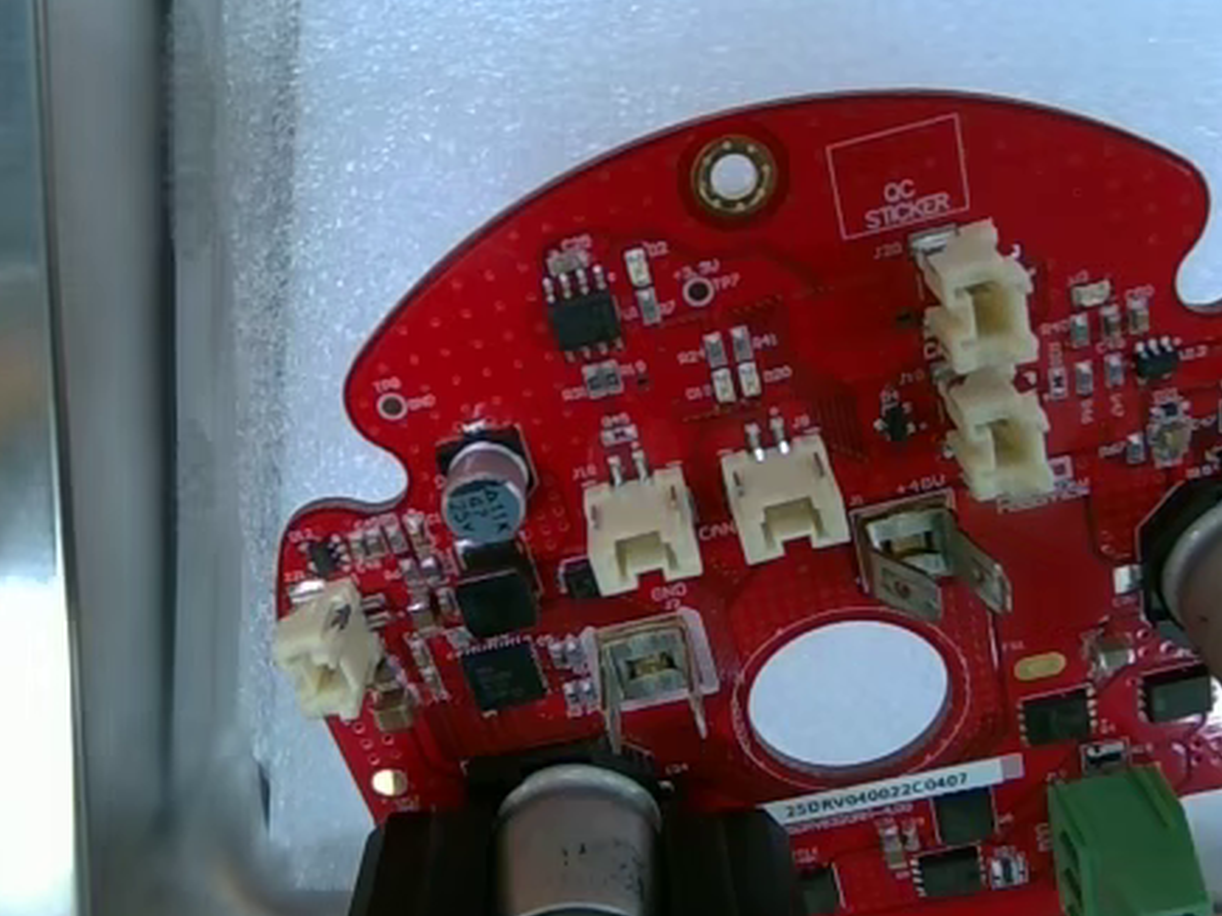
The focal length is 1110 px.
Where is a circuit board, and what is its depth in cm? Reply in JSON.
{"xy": [776, 408], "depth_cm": 10.9}
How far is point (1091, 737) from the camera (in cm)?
12.5
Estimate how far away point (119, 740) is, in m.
0.12
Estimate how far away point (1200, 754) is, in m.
0.13
